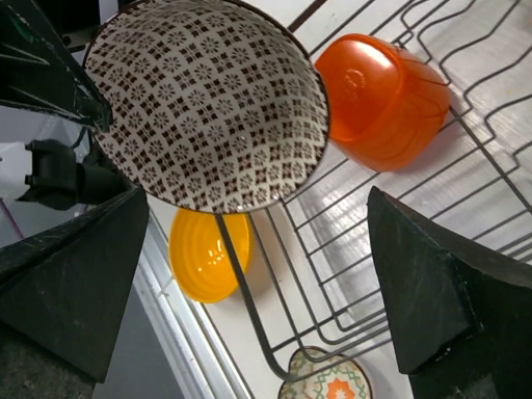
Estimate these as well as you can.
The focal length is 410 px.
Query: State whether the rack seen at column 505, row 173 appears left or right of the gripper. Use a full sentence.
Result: Compared with the jaws, the rack seen at column 505, row 173 is off to the right.
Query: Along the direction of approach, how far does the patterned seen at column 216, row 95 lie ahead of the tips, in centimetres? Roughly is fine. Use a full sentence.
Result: The forward offset of the patterned seen at column 216, row 95 from the gripper's fingertips along the approach axis is 8 cm.
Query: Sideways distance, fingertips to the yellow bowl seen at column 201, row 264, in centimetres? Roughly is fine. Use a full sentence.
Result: Laterally, the yellow bowl seen at column 201, row 264 lies away from the gripper tips by 8 cm left.
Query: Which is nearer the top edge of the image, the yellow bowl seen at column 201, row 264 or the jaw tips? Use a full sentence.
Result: The jaw tips are nearer the top of the image than the yellow bowl seen at column 201, row 264.
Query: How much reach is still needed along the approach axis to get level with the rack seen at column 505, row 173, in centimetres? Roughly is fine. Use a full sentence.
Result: To be level with the rack seen at column 505, row 173, the gripper must still advance 12 cm.
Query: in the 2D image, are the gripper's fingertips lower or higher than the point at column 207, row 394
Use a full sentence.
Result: In the 2D image, the gripper's fingertips appear higher than the point at column 207, row 394.
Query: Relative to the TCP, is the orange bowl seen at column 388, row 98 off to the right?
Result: Yep
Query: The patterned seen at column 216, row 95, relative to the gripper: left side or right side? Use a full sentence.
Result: The lateral correction needed for the patterned seen at column 216, row 95 is to the left.
